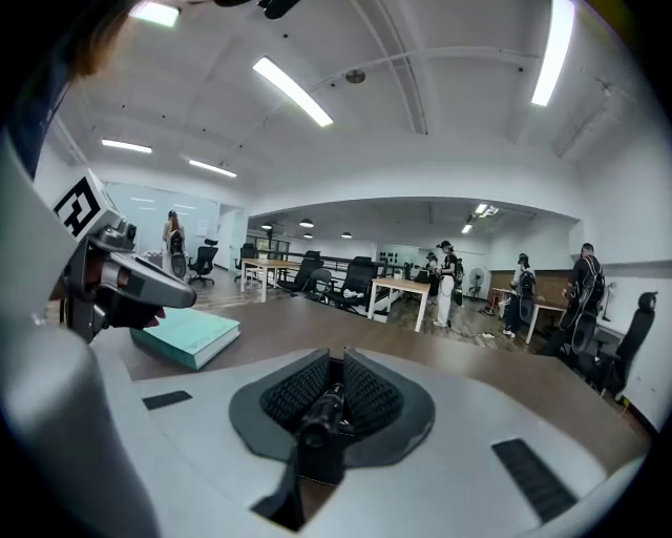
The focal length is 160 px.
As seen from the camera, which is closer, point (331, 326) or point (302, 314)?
point (331, 326)

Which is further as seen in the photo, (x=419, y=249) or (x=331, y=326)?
(x=419, y=249)

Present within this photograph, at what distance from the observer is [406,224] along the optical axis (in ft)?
15.21

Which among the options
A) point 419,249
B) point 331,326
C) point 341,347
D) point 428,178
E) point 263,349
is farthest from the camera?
point 419,249

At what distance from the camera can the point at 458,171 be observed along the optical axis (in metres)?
1.91

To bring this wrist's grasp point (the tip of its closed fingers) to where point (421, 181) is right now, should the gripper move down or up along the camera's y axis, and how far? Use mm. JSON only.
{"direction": "up", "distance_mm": 1476}

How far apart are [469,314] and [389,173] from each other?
13.262 ft

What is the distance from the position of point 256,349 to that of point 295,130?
3939mm

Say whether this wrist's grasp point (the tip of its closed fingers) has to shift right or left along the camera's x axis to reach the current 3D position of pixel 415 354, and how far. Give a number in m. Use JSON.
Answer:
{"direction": "right", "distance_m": 0.222}

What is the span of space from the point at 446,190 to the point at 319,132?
8.952ft

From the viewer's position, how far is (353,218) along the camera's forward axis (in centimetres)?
498.8

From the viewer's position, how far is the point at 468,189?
1.85 metres

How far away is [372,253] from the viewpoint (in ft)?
15.23

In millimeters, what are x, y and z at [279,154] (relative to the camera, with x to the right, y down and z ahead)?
(-1492, -2977, 3532)

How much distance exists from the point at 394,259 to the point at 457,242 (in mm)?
2143

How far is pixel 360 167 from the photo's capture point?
2799mm

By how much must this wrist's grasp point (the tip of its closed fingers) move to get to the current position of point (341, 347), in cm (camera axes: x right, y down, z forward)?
(2.1, 15.5, 28.4)

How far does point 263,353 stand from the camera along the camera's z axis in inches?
12.22

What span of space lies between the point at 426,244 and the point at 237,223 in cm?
617.6

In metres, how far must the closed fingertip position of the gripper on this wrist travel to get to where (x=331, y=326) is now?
0.44

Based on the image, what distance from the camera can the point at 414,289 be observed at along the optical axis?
76.67 inches

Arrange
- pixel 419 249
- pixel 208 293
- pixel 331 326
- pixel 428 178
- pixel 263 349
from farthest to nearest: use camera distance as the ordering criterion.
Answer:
1. pixel 419 249
2. pixel 208 293
3. pixel 428 178
4. pixel 331 326
5. pixel 263 349

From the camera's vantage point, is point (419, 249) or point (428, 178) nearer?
point (428, 178)

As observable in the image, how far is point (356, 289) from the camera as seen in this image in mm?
2439

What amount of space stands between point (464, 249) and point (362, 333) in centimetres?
549.7

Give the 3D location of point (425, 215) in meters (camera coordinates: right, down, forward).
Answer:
(2.727, -1.595, 4.355)

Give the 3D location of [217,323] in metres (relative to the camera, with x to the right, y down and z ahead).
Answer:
(-0.296, 0.137, 0.330)
